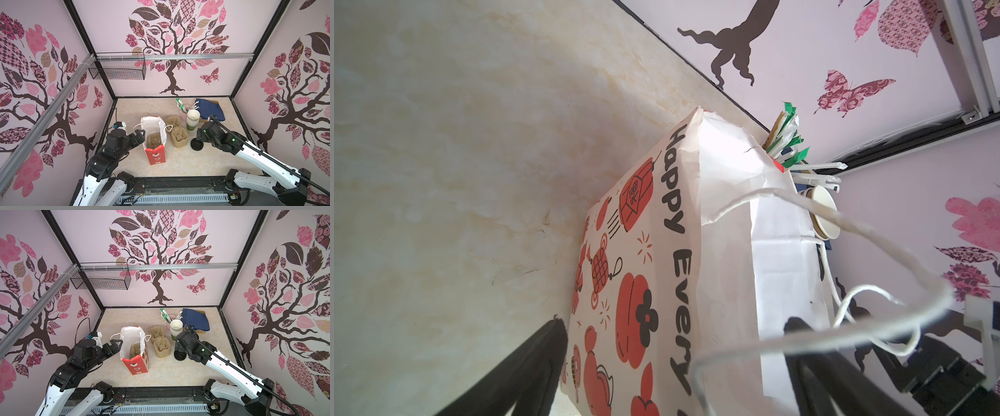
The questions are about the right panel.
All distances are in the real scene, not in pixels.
How far apart, point to point, are pixel (470,389) and pixel (896,282)? Reply in plain English.

Around 0.956 m.

Pixel (530,326) nearer to the lens than pixel (470,389)? Answer yes or no.

no

0.2 m — is pixel (493,64) closer than that to the camera? Answer yes or no.

no

How far back from the lens is pixel (432,218)? Reply in plain English.

Roughly 0.256 m.

Of pixel (426,382) and pixel (896,282), which one is farther from the camera? Reply in plain English.

Pixel (896,282).

Pixel (814,269) — depth? Reply in plain English.

0.197 m or so.

How far is pixel (426,382) located from pixel (814,269)? Reply in plain English.

Approximately 0.365 m.

